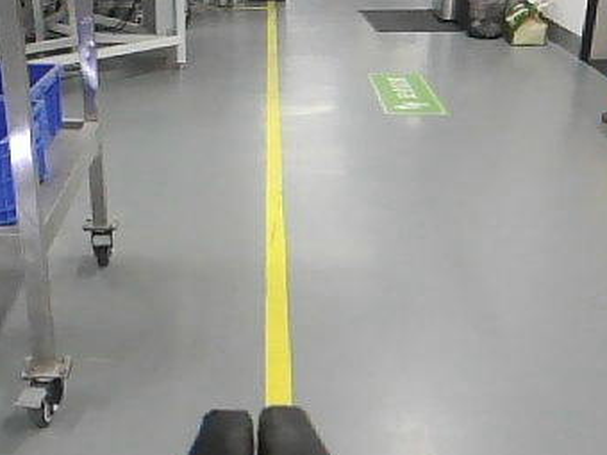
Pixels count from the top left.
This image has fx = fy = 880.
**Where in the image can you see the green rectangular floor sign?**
(406, 93)

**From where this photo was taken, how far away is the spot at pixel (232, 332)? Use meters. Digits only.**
2.09

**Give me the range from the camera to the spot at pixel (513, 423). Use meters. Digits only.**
1.78

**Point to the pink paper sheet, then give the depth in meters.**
no pink paper sheet visible

